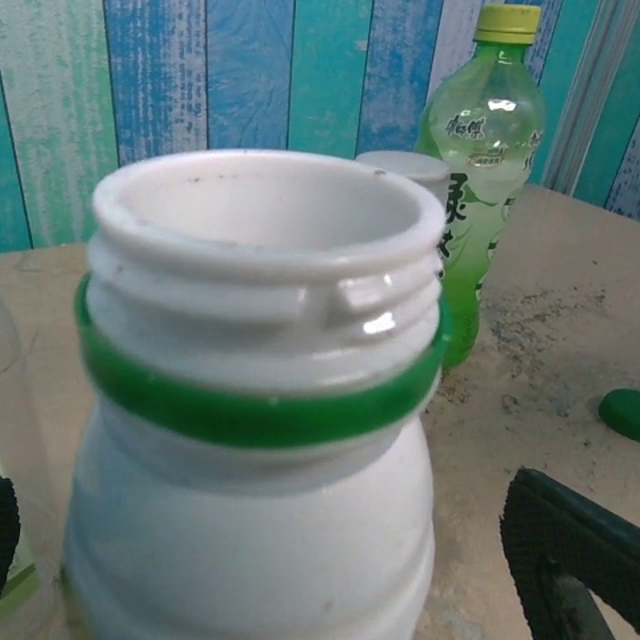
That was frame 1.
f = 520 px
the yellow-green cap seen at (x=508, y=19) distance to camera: 26.1 centimeters
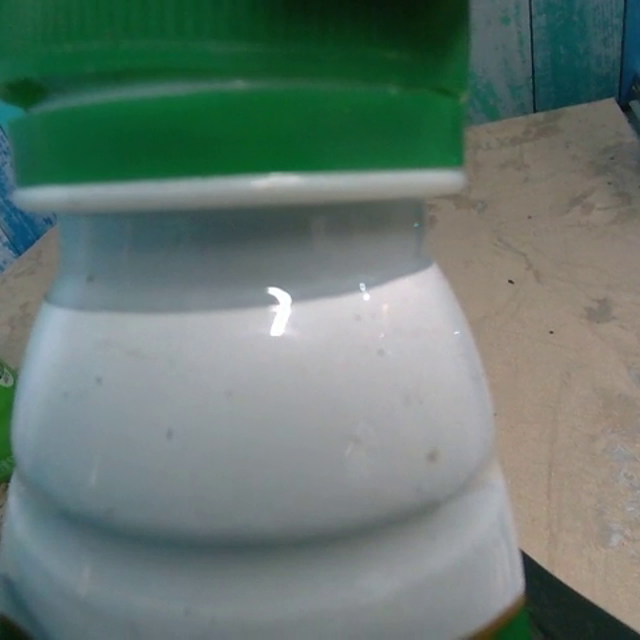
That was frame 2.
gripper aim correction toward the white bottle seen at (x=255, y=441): 0.1 centimeters left, 3.5 centimeters up
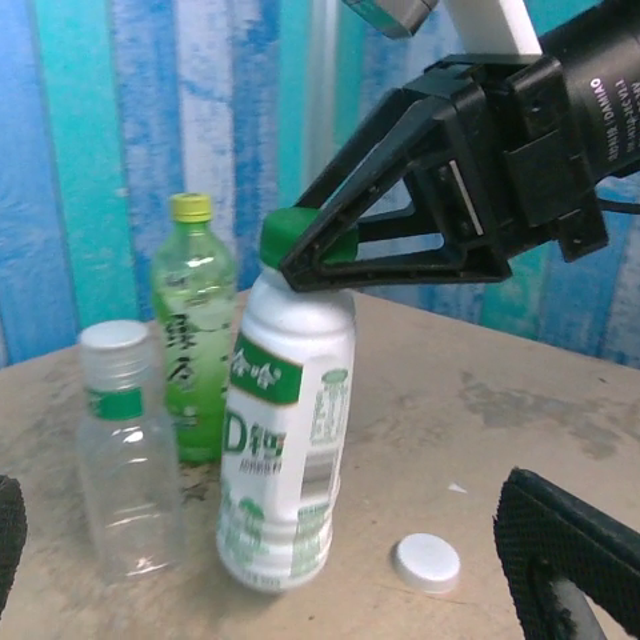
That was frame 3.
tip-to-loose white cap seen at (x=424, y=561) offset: 10.7 centimeters right, 21.6 centimeters down, 15.6 centimeters forward
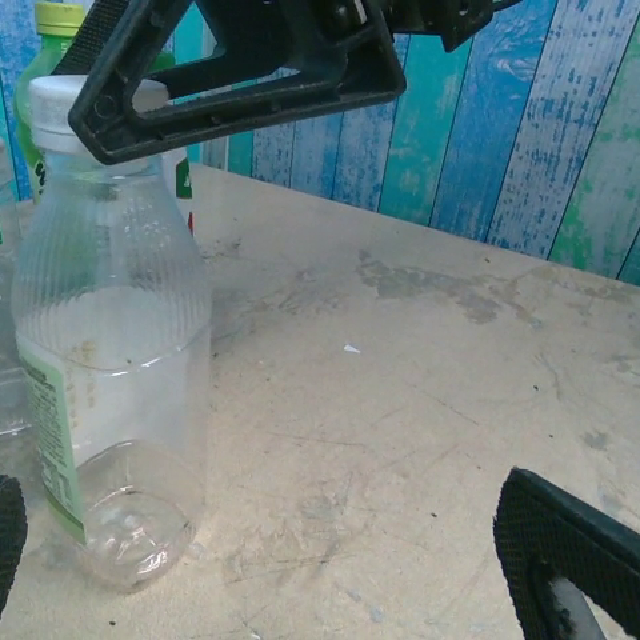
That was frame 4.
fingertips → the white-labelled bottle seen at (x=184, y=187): 23.8 centimeters
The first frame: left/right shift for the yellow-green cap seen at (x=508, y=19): 12.7 centimeters right
